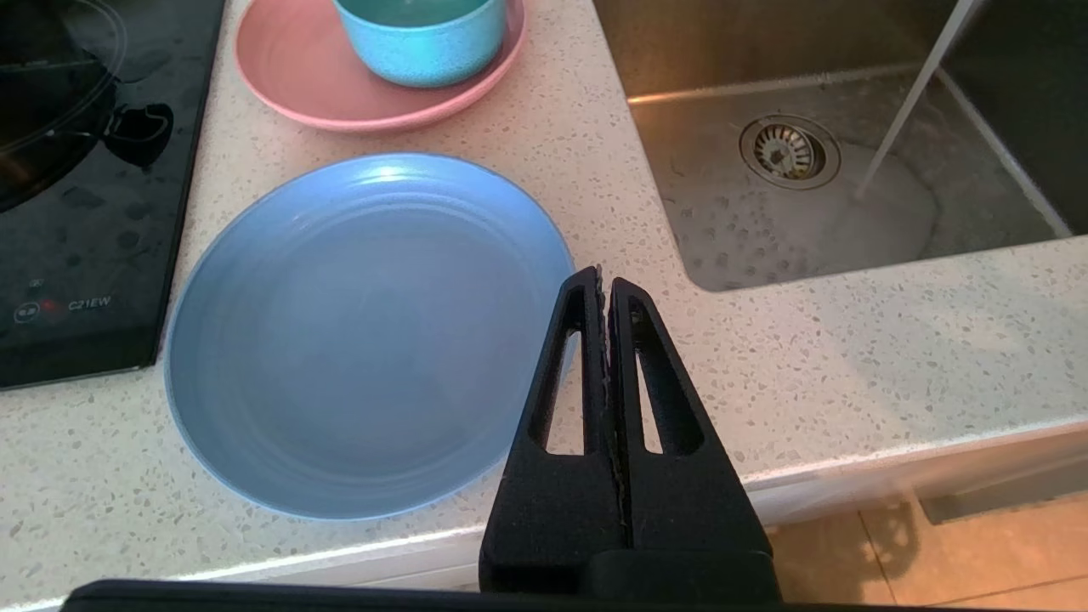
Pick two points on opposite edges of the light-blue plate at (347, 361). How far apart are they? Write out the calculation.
Actual span ≈ 20.3 cm
Endpoints: (293, 513), (422, 154)
Span in pixels = √((422 − 293)² + (513 − 154)²) = 381 px
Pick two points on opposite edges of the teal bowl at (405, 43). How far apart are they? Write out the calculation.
Actual span ≈ 9.7 cm
Endpoints: (351, 43), (501, 43)
Span in pixels = 501 − 351 = 150 px
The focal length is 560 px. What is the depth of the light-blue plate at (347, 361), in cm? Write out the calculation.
Depth = focal length × actual span / span in pixels = 560 × 20.3 / 381 = 29.8 cm
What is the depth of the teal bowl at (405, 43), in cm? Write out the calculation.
Depth = focal length × actual span / span in pixels = 560 × 9.7 / 150 = 36.2 cm
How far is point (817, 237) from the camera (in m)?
0.607
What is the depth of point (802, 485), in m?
0.278
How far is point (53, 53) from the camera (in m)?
0.405
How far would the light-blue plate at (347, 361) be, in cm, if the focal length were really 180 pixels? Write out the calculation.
Depth = focal length × actual span / span in pixels = 180 × 20.3 / 381 = 9.6 cm
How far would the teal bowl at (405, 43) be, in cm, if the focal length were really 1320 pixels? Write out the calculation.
Depth = focal length × actual span / span in pixels = 1320 × 9.7 / 150 = 85.4 cm
